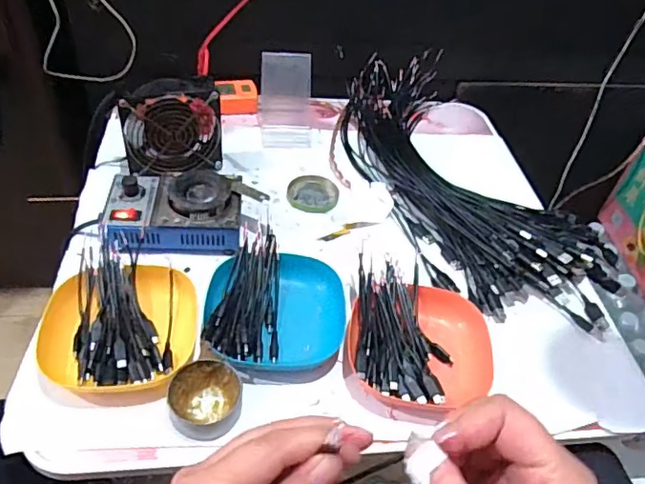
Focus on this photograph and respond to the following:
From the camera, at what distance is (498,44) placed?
86.4cm

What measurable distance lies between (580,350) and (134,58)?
0.68m

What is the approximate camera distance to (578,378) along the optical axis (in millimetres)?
545

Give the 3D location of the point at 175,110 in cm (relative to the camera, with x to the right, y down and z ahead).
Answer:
(-18.0, -16.1, 66.0)

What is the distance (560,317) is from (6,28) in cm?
81.8

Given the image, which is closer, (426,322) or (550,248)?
(426,322)

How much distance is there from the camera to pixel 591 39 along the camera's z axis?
86.0 cm

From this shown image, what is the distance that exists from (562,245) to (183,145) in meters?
0.48

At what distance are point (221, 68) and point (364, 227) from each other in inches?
13.68

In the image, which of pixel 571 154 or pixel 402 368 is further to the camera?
pixel 571 154

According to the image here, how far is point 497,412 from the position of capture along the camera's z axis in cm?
24.5

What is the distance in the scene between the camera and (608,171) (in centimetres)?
104.7

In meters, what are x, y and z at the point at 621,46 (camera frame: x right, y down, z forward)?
(0.479, -0.314, 0.865)

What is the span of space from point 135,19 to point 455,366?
0.61m

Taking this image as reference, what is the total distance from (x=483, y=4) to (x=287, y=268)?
53.9cm

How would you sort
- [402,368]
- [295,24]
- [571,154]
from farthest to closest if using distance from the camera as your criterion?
[571,154] > [295,24] > [402,368]

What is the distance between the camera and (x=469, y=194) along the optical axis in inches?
27.85

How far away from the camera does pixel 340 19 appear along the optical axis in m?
0.81

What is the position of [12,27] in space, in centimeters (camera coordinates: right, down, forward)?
(-43.3, -30.1, 75.6)

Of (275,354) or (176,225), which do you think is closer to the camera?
(275,354)

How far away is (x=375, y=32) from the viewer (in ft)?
2.72

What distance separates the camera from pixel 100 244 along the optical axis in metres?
0.56

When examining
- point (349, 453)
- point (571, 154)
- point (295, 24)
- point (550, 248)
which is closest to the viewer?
point (349, 453)
